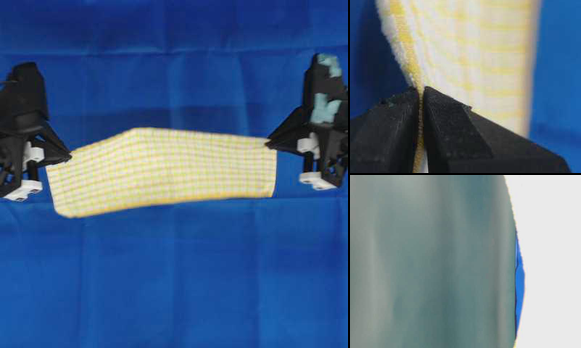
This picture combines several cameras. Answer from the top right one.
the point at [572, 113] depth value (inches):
11
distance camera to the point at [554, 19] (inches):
11
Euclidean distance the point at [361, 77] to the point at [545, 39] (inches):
5
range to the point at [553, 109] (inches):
11
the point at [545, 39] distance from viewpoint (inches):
11
